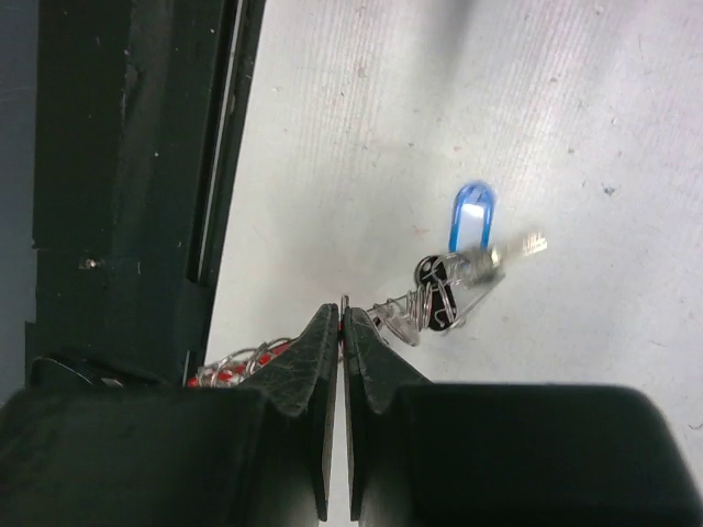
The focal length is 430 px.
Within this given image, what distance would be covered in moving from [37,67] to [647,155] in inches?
15.46

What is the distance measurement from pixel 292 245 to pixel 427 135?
0.363ft

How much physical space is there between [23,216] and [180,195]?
5.44 inches

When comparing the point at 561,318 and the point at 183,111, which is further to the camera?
the point at 183,111

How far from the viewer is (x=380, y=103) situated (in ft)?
0.843

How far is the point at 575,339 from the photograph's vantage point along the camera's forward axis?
0.862 ft

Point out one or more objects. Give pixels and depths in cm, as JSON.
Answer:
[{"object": "blue key", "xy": [471, 217], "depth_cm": 26.0}, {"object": "black-capped key", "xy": [435, 278], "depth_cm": 26.9}]

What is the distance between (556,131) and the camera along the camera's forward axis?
24.0cm

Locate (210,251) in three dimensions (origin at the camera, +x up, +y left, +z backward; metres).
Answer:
(0.007, 0.099, -0.308)

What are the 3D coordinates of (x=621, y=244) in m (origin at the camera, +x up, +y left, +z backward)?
(0.010, -0.156, -0.245)

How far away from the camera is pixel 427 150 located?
0.257 meters

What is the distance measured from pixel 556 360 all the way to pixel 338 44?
23.4 centimetres

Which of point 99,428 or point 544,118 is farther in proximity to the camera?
point 544,118

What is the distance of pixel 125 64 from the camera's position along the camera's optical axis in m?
0.284

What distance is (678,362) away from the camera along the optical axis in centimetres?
25.3

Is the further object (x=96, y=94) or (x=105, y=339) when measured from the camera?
(x=105, y=339)

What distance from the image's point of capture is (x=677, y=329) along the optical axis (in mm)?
249

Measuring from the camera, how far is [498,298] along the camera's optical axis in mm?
267
